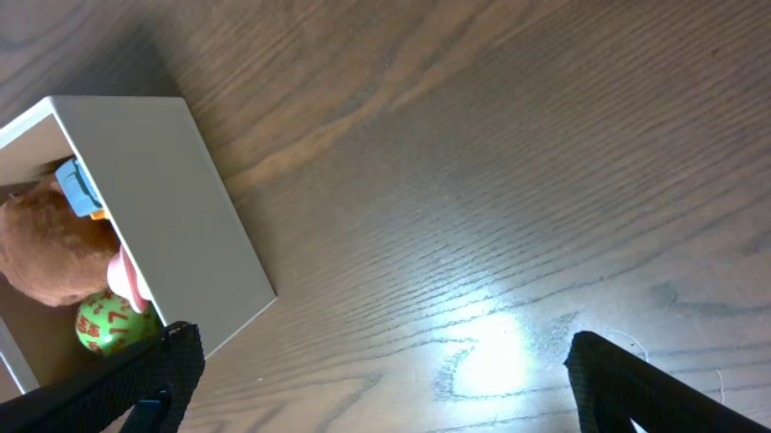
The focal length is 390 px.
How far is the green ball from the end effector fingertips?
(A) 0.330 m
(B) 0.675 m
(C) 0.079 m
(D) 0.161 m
A
